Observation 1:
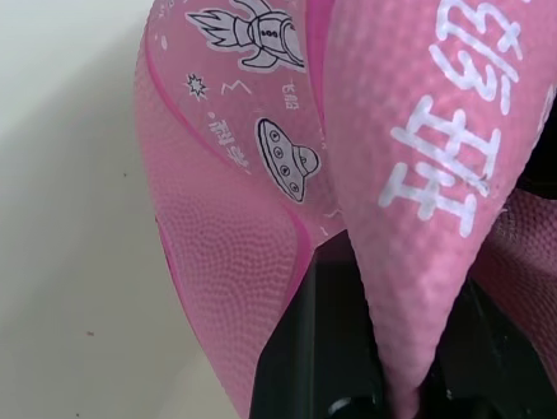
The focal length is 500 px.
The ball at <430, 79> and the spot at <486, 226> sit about 0.7 inches from each other.
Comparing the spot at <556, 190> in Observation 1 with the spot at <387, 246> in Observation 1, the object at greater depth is the spot at <556, 190> in Observation 1.
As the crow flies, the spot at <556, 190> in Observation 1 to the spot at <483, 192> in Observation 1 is 2.7 inches.
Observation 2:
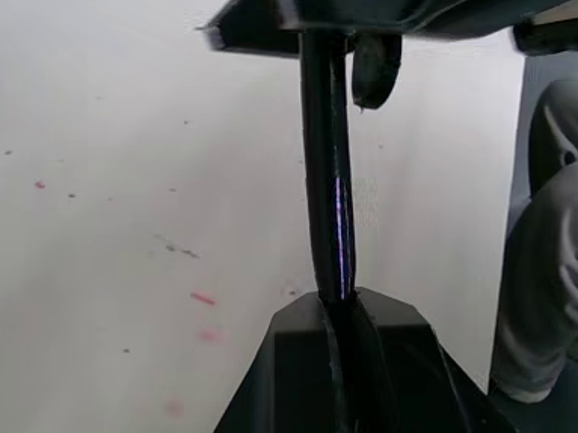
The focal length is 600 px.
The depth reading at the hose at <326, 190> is 3.5 inches.
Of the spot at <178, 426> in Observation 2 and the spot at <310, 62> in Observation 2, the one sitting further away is the spot at <178, 426> in Observation 2.
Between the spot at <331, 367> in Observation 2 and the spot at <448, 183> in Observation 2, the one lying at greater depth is the spot at <448, 183> in Observation 2.
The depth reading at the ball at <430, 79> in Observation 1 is 2.2 inches.
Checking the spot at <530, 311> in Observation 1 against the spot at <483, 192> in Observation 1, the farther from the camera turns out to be the spot at <530, 311> in Observation 1.
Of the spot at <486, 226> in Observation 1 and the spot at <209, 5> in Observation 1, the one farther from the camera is the spot at <209, 5> in Observation 1.
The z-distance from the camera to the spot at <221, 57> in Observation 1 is 4.4 inches.
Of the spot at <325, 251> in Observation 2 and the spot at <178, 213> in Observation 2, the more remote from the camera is the spot at <178, 213> in Observation 2.
